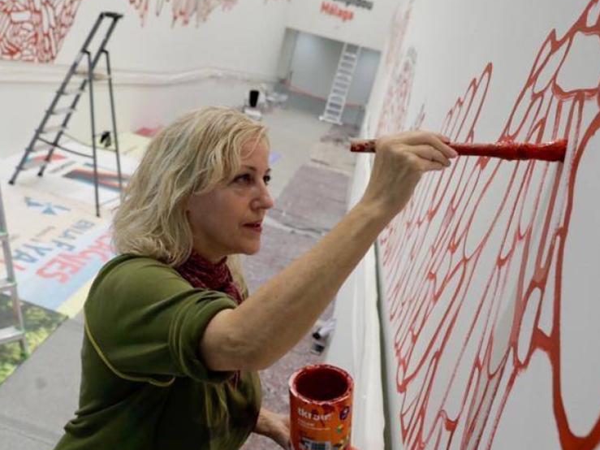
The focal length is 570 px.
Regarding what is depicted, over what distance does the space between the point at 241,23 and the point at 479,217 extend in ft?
35.8

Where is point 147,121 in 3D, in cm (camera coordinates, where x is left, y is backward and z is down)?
(224, -825, -152)

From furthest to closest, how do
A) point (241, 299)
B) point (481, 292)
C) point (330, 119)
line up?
point (330, 119), point (241, 299), point (481, 292)

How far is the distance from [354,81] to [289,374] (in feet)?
43.7

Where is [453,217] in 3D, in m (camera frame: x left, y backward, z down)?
(-0.40, -1.55, -0.02)

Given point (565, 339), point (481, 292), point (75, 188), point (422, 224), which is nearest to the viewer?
point (565, 339)

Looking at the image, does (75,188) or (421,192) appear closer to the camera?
(421,192)

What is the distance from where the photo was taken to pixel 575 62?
0.95 m

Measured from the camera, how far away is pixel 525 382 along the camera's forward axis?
821mm

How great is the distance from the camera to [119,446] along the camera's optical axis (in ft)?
3.69

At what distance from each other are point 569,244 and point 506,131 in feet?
1.76

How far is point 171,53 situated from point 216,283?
782cm

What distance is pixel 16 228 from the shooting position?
4.27m

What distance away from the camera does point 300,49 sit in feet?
53.2

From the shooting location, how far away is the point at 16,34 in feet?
16.3

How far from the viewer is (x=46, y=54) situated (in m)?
5.49

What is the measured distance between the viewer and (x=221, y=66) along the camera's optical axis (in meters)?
10.9

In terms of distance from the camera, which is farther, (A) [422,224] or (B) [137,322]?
(A) [422,224]

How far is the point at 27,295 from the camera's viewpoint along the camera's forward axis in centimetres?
347

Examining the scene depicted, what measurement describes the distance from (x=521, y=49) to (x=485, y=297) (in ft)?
1.85

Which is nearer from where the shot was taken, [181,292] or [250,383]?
[181,292]

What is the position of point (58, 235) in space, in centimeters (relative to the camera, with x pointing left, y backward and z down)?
(190, -436, 8)

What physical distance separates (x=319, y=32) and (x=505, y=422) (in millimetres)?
14186
